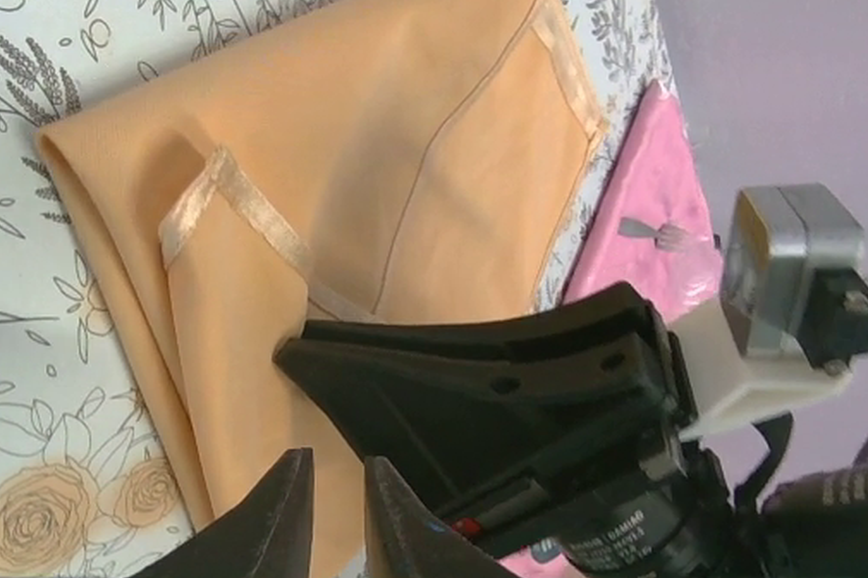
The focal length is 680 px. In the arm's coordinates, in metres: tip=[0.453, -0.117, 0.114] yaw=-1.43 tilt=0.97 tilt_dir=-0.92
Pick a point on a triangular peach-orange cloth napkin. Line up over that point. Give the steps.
Triangular peach-orange cloth napkin: at (373, 160)
Where the gripper would land: (98, 362)
Offset right in the picture ≈ 0.124 m
Offset up in the picture ≈ 0.044 m
Picture right, in the arm's axes = (cos(yaw), sin(yaw)) = (cos(-1.43), sin(-1.43)) = (0.140, -0.990)
Picture up, in the arm's axes = (-sin(yaw), cos(yaw)) = (0.990, 0.140)
Move = offset right * picture right + offset up * picture up = 0.124 * (0.140, -0.990) + 0.044 * (0.990, 0.140) = (0.061, -0.117) m
Goal = tip + move = (0.453, -0.117) + (0.061, -0.117) = (0.514, -0.234) m
Distance to move = sqrt(0.061^2 + (-0.117)^2) = 0.132 m
Lined up before the move (within 0.02 m)? 0.132 >= 0.02, so no
